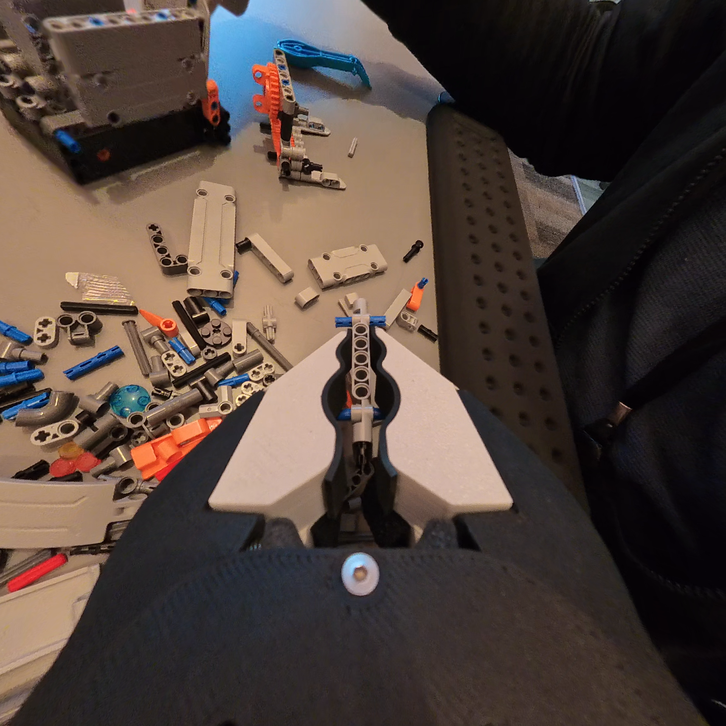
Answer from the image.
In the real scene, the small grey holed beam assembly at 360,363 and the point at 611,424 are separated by 7.8 inches, point to point.
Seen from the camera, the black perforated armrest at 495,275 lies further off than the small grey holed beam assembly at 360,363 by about 4.9 inches.
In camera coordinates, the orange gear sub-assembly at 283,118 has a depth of 8.1 inches.
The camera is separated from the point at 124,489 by 5.3 inches.
